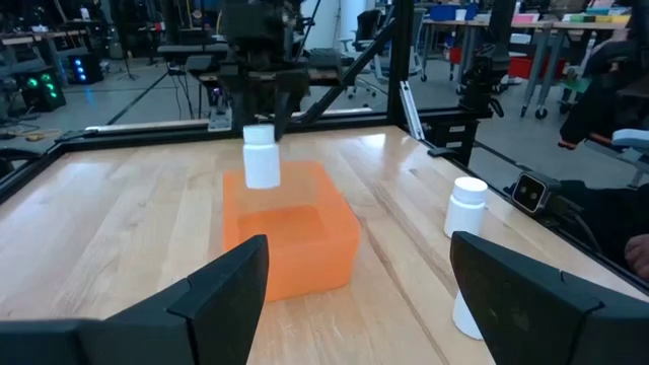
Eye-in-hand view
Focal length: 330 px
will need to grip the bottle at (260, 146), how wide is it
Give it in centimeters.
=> 4.0 centimeters.
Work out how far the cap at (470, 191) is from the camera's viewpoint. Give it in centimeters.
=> 33.2 centimeters.
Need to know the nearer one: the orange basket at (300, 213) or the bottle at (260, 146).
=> The bottle.
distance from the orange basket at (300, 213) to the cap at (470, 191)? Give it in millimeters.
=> 217 millimeters.
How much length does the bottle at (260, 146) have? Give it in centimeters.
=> 7.2 centimeters.
